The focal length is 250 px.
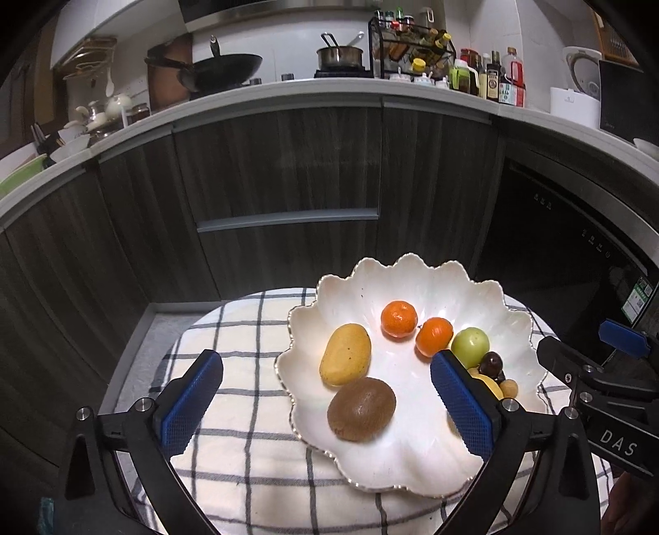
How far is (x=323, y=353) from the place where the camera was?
27.4 centimetres

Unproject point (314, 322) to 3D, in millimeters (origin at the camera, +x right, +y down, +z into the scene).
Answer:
(-14, 48, 280)

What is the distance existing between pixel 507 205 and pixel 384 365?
690 millimetres

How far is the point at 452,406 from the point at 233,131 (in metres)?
0.74

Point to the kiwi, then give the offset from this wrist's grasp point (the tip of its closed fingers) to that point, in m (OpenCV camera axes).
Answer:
(361,410), offset (0.029, 0.072, 0.058)

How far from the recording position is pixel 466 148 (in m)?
0.61

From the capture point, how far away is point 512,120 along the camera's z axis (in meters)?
0.48

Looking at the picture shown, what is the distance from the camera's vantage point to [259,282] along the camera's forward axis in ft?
2.96

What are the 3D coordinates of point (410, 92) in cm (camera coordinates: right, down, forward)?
(21.9, -49.1, 50.3)

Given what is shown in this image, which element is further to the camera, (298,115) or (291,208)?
(291,208)

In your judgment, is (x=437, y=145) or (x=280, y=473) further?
(x=437, y=145)

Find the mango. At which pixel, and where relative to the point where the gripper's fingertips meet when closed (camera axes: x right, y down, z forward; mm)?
[345,360], offset (19, 46, 115)

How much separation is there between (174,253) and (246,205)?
1.152 ft

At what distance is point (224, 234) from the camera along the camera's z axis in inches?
30.49

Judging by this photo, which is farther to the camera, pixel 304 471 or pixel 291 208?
pixel 291 208

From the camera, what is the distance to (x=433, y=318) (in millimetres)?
265

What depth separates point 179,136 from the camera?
21.93 inches

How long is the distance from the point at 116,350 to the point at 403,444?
1.03 metres

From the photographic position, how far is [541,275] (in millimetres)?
505
